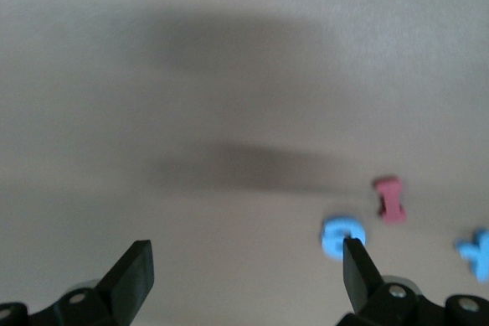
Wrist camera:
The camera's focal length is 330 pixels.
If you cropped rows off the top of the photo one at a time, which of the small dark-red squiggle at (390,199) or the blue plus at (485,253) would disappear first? the small dark-red squiggle
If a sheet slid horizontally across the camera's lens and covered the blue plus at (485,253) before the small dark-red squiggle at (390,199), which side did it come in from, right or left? right
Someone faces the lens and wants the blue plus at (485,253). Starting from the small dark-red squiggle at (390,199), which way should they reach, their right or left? left
